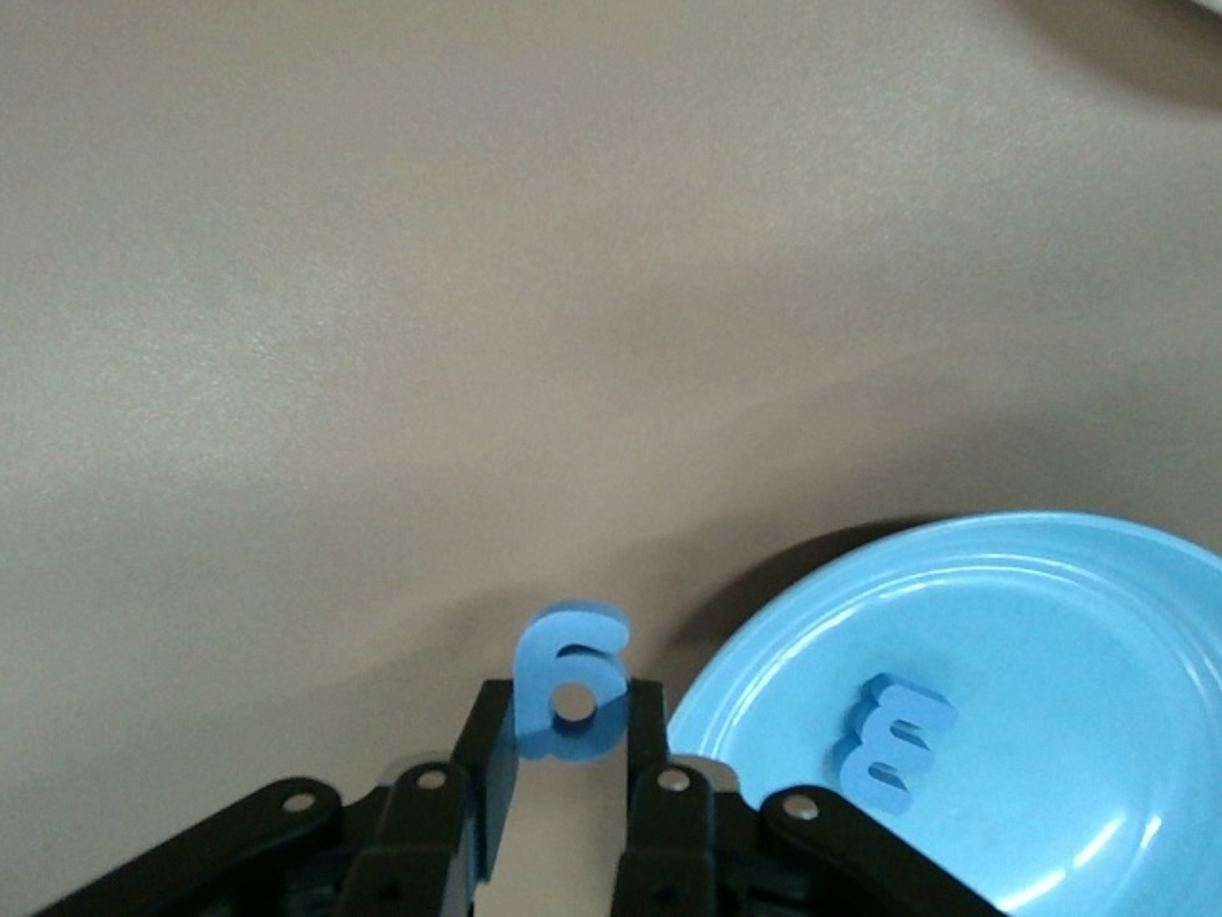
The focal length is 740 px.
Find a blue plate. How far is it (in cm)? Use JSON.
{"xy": [999, 679], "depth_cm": 20.8}
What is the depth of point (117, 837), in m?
0.22
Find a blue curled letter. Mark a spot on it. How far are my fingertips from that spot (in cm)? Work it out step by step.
Where the fingertips would meet: pixel (570, 746), depth ≈ 16.4 cm
Blue curled letter: pixel (569, 644), depth ≈ 15.3 cm
Forward = object depth − fingertip depth = 15.3 − 16.4 = -1.1 cm
Right of the fingertips ≈ 0.1 cm
Down from the fingertips ≈ -2.5 cm
Total distance = √(forward² + right² + down²) = √((-1.1)² + 0.1² + (-2.5)²) = 2.7 cm
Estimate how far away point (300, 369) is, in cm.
19.8
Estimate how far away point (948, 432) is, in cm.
20.3
